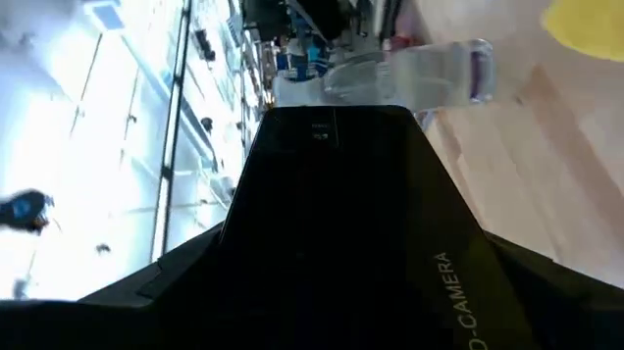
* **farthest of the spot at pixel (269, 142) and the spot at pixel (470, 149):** the spot at pixel (470, 149)
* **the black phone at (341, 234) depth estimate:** 8.3 cm
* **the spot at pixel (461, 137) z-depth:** 45.9 cm
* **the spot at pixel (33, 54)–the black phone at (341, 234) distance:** 348.9 cm
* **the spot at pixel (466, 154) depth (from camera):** 45.3 cm
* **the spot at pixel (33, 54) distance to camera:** 256.5 cm
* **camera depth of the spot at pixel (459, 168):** 47.9 cm
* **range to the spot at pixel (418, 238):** 8.1 cm
